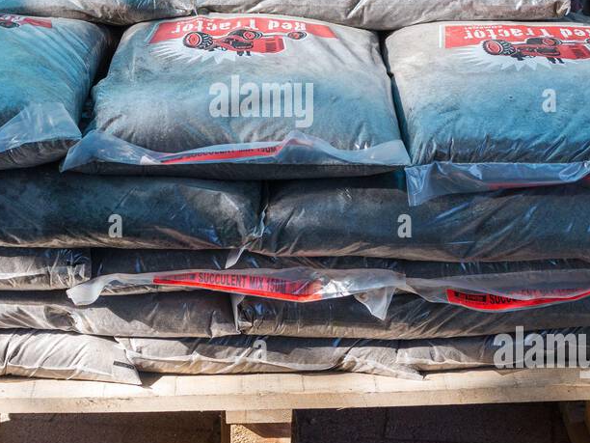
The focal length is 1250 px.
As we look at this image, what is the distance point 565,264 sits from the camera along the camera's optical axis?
2.94 meters

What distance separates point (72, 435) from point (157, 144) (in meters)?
0.99

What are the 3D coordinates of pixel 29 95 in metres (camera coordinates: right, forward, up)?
(-0.62, 2.87, 0.29)

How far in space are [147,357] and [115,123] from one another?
0.56 metres

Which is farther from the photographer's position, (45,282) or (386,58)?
(386,58)

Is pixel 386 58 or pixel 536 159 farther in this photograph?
pixel 386 58

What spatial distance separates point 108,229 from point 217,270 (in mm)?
276

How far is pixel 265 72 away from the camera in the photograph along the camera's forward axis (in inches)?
118

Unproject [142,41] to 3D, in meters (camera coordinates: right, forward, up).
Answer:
(-0.40, 3.27, 0.48)

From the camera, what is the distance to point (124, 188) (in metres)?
2.83

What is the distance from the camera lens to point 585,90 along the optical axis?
300 centimetres

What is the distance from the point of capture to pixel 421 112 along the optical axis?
2976 mm

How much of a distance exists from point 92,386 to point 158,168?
57cm

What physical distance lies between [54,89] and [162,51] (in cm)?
34

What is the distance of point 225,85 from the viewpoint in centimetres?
295

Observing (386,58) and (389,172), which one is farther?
(386,58)

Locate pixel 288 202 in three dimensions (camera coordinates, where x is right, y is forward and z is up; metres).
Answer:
(-0.01, 2.86, 0.04)

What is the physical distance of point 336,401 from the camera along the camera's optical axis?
9.87 feet

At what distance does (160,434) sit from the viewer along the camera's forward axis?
341 centimetres

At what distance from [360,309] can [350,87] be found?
533 mm

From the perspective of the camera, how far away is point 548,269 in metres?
2.94
